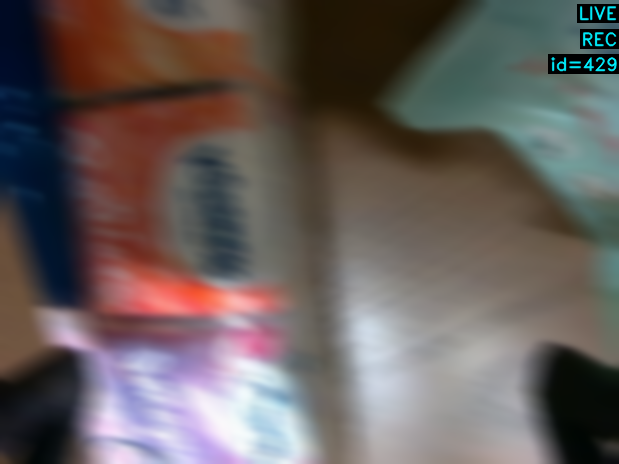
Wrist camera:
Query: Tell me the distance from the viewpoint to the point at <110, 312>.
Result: 10.4 centimeters
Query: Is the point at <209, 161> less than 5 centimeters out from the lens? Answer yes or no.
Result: No
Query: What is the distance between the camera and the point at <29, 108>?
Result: 9.3 centimeters
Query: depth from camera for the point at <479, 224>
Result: 14.6 centimeters
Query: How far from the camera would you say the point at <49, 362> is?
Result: 8.4 centimeters
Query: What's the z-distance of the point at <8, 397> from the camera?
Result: 7.2 centimeters
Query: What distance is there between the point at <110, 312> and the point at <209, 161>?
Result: 4.7 centimeters
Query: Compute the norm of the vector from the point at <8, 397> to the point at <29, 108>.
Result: 6.1 centimeters
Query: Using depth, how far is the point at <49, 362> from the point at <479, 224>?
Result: 13.1 centimeters
